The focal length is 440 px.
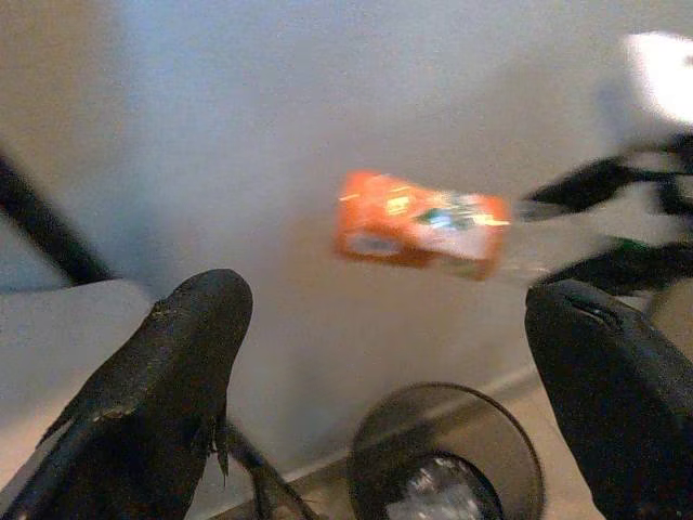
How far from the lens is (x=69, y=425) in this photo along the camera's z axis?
0.057m

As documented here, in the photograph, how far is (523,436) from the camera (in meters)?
0.652

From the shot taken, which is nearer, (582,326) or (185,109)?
(582,326)

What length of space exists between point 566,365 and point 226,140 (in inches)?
12.15

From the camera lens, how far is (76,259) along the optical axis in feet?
1.122

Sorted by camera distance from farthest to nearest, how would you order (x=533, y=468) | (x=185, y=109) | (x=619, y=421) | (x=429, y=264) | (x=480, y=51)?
(x=533, y=468)
(x=480, y=51)
(x=185, y=109)
(x=429, y=264)
(x=619, y=421)

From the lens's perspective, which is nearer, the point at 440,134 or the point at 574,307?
the point at 574,307

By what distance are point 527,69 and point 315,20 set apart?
0.671 ft

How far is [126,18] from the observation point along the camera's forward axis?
0.860 feet

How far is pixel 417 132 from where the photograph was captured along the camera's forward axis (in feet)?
1.310

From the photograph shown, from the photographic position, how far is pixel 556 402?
0.286 feet

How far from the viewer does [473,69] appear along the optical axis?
379 mm

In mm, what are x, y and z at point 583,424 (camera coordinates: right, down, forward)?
(41, 28, 77)

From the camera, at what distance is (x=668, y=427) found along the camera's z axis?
0.060 metres

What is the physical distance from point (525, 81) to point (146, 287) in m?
0.389

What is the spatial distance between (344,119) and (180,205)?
5.90 inches

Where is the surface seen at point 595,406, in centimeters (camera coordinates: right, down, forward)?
(4.1, 2.4, 7.5)

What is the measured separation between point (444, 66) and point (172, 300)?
34.9 centimetres

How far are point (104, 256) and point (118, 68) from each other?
0.498 ft

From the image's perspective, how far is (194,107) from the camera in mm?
313

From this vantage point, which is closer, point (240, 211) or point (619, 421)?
point (619, 421)

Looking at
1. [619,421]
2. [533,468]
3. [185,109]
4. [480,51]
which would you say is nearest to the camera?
[619,421]

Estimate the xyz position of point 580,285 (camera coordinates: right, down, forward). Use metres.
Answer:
(0.048, 0.004, 0.091)
